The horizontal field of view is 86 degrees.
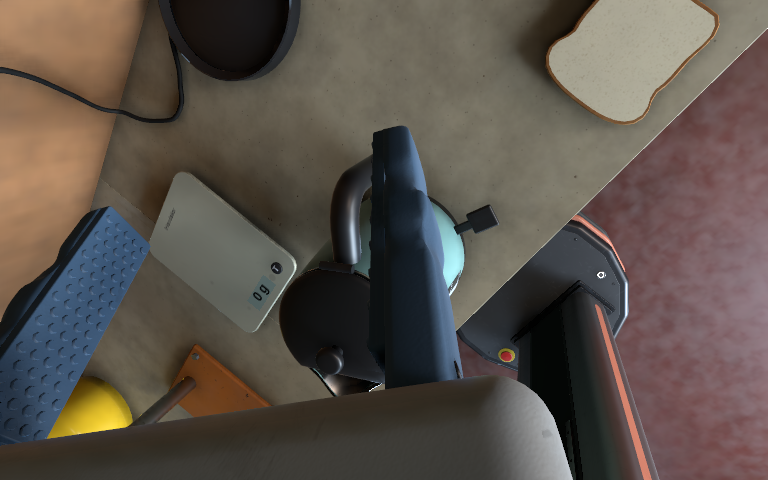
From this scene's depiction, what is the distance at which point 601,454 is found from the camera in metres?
0.626

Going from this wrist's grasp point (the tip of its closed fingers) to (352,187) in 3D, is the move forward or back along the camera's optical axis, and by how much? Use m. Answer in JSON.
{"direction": "forward", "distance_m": 0.194}

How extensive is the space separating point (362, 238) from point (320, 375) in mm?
133

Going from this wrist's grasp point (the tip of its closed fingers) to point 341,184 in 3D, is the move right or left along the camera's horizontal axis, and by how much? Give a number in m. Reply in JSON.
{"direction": "left", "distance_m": 0.033}

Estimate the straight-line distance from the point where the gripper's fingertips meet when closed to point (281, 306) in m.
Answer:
0.257

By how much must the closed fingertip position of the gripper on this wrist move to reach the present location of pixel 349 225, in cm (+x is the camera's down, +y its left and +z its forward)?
(1.4, 2.6, 19.3)

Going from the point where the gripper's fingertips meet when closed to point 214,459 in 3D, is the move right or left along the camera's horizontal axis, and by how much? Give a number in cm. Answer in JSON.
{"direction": "left", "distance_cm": 2.2}

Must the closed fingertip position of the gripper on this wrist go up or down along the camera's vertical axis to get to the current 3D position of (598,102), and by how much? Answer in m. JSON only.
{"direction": "up", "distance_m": 0.106}

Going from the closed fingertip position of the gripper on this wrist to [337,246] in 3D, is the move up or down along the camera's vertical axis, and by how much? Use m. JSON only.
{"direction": "down", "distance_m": 0.031}

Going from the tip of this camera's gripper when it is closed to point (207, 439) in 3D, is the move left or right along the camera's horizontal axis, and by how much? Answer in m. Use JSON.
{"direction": "left", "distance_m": 0.024}

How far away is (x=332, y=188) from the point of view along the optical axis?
533 mm

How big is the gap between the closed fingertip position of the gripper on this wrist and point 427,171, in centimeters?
35.9

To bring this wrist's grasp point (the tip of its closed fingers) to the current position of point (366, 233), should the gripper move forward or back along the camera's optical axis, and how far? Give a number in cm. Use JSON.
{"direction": "forward", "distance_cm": 25.5}

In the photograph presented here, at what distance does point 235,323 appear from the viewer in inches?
25.57

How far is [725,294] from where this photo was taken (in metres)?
1.211

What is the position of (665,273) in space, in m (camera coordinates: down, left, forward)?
(0.100, -0.844, 1.243)

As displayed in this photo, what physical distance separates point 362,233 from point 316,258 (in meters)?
0.050

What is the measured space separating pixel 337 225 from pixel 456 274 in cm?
18.6

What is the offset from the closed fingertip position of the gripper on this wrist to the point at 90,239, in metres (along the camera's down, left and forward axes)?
(0.026, 0.095, 0.001)

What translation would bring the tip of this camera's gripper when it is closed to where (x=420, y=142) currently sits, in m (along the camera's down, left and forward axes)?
(-0.086, -0.043, 0.342)
